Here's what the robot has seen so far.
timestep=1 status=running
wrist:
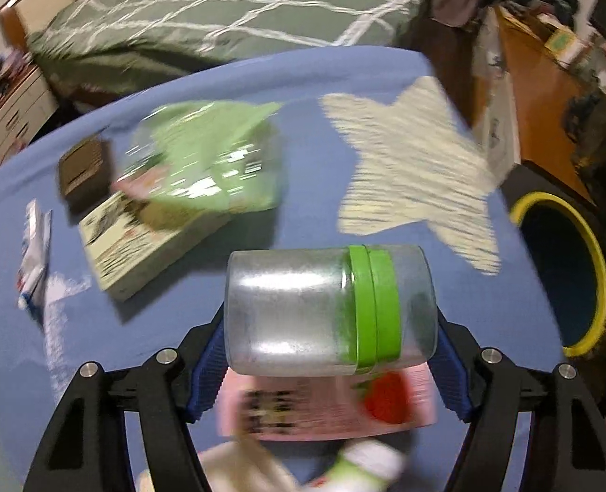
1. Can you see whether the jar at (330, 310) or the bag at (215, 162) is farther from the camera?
The more distant is the bag.
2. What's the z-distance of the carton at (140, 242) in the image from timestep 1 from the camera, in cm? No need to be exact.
18 cm or so.
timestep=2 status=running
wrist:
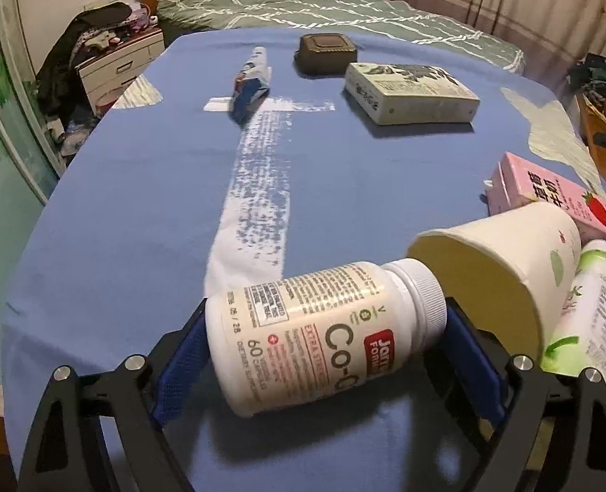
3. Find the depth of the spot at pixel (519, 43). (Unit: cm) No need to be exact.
Close to 161 cm.
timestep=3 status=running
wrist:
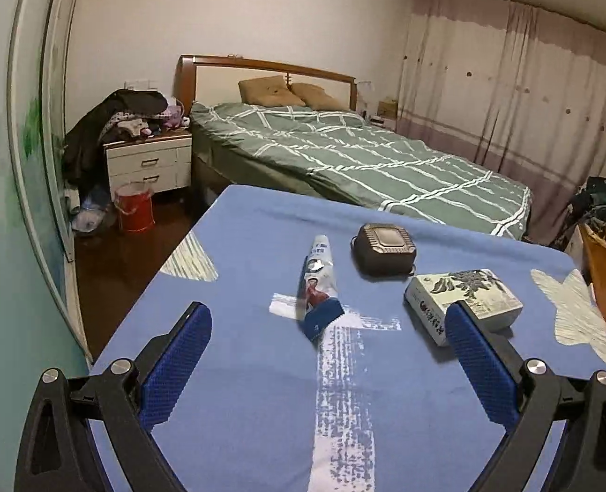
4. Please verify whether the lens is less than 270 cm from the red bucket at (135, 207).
yes
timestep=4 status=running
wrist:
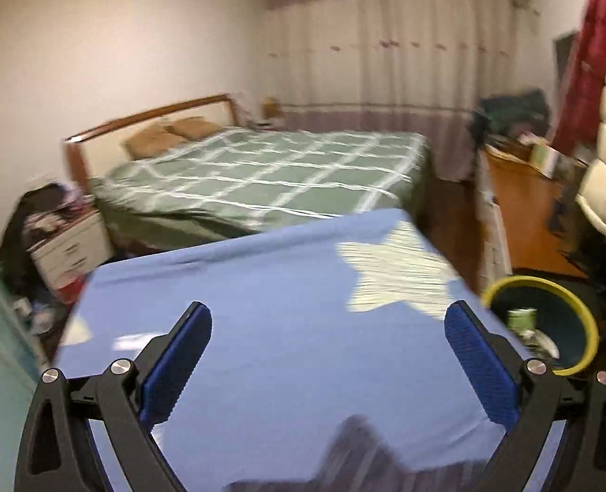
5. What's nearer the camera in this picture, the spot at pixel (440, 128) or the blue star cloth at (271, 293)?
The blue star cloth at (271, 293) sits closer.
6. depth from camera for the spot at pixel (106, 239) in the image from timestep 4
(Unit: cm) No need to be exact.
Close to 170 cm.
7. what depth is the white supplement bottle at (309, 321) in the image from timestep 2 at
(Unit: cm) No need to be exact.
Somewhere near 9 cm.
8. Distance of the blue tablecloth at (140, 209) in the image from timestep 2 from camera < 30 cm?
yes
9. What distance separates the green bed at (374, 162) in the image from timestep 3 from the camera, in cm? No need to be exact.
Somewhere near 141 cm.
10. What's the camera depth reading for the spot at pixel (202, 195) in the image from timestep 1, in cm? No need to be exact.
That's 18 cm.
